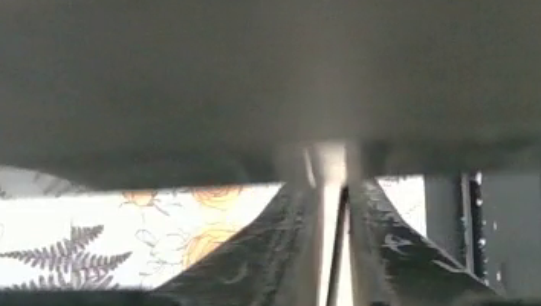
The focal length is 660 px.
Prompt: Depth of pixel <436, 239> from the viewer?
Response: About 14.7 inches.

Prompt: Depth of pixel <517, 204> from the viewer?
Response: About 14.6 inches.

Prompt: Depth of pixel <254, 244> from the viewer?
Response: About 3.9 inches.

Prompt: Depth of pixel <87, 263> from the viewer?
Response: About 13.4 inches.

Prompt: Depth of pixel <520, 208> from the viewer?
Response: About 14.7 inches.

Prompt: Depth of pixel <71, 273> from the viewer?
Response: About 13.4 inches.

